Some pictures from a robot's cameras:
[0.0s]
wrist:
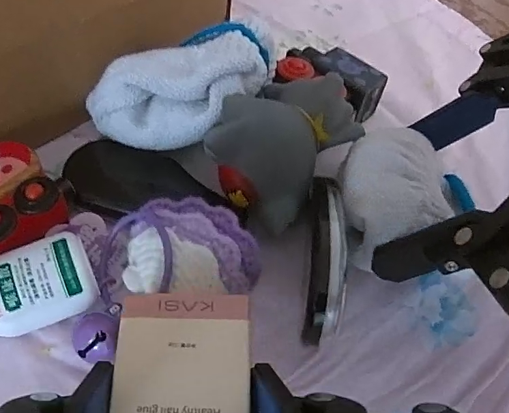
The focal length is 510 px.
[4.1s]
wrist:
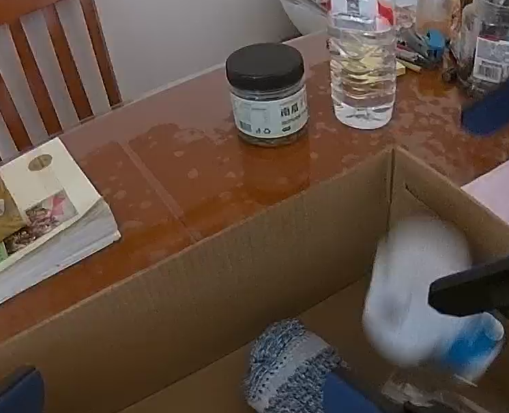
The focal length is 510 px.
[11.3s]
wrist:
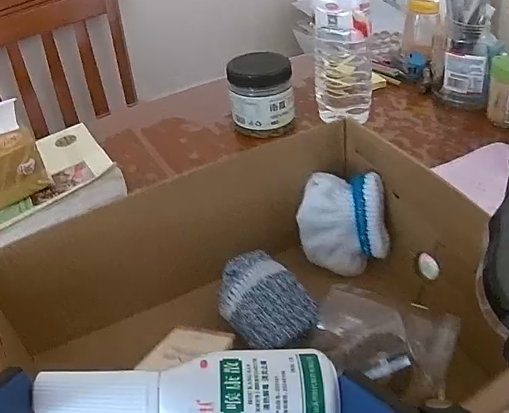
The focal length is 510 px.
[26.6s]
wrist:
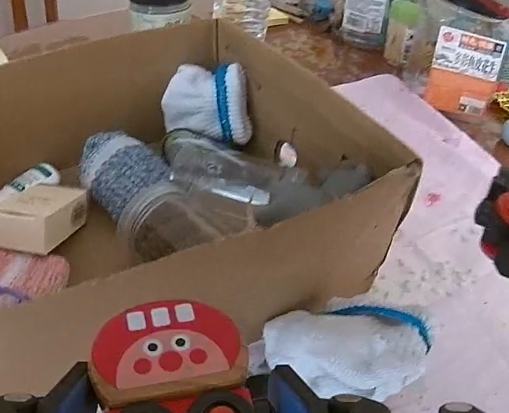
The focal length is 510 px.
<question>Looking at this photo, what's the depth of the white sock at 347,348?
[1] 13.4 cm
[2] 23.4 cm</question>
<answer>2</answer>
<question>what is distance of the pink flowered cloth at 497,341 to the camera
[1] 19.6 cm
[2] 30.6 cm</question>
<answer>2</answer>
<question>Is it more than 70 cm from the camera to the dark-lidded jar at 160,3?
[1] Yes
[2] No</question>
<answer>2</answer>
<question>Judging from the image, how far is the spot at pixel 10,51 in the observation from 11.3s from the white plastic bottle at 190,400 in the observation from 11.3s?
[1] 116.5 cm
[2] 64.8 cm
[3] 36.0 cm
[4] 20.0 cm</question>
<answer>1</answer>
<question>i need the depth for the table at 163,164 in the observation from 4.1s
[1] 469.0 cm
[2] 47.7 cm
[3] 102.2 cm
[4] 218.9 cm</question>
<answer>2</answer>
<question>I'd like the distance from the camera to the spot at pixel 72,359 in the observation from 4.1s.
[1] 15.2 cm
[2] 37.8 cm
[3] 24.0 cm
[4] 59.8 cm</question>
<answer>3</answer>
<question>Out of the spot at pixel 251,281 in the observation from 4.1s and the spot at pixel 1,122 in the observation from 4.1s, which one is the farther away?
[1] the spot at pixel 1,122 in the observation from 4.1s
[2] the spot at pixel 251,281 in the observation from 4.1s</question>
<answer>1</answer>
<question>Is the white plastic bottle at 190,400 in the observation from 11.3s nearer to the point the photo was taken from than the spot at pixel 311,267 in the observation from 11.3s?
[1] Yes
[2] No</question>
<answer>1</answer>
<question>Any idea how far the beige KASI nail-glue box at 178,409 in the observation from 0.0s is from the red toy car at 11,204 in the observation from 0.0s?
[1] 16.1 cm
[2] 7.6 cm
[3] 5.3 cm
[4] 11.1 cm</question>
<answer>4</answer>
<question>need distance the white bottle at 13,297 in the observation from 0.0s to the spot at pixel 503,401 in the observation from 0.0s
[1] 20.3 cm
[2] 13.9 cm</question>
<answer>1</answer>
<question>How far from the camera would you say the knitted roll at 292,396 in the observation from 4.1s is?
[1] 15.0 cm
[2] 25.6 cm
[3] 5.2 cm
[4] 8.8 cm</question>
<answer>2</answer>
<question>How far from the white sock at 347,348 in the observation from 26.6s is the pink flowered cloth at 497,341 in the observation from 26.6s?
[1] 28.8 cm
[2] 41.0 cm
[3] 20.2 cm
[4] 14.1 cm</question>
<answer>4</answer>
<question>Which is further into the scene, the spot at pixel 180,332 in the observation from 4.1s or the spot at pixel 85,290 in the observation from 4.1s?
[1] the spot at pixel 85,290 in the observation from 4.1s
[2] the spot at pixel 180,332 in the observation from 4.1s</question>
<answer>1</answer>
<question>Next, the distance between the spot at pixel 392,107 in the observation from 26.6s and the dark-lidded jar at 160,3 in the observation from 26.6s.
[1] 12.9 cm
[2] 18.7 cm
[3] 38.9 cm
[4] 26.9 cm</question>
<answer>4</answer>
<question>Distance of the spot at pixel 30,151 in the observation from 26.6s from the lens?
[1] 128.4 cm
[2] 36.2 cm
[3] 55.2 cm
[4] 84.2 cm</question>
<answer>2</answer>
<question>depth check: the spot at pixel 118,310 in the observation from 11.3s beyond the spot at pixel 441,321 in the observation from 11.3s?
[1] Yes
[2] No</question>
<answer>1</answer>
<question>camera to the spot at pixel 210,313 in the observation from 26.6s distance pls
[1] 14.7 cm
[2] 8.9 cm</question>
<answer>1</answer>
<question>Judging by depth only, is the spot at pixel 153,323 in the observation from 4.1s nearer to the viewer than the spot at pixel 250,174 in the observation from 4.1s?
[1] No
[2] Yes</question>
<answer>2</answer>
